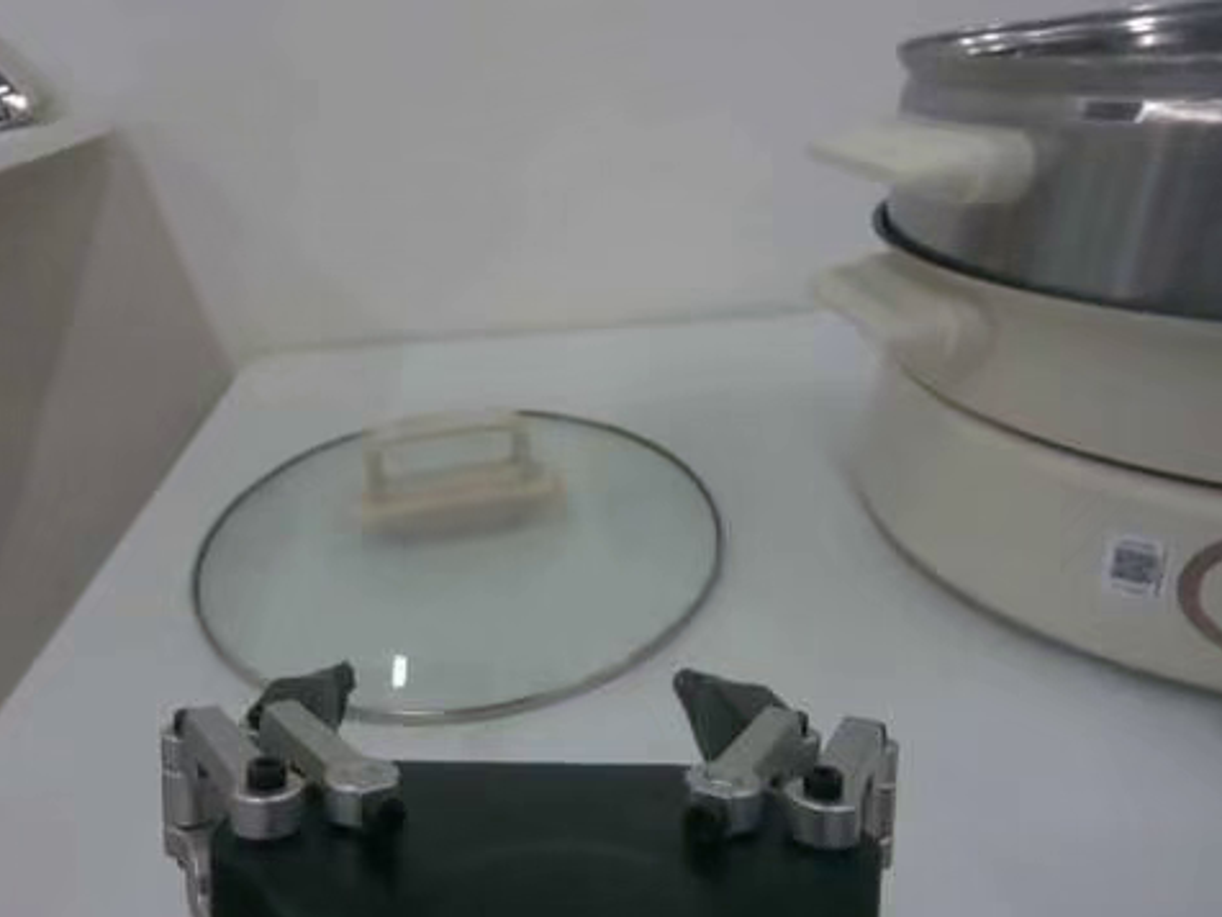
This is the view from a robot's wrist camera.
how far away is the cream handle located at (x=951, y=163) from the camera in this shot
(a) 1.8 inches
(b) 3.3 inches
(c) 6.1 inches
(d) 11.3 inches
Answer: (d) 11.3 inches
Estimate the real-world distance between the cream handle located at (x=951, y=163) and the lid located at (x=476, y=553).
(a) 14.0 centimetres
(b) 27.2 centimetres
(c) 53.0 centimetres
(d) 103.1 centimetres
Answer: (b) 27.2 centimetres
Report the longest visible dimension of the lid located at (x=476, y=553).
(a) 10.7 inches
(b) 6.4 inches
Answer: (a) 10.7 inches
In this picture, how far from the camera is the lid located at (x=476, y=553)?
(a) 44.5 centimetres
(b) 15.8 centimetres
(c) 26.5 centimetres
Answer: (a) 44.5 centimetres
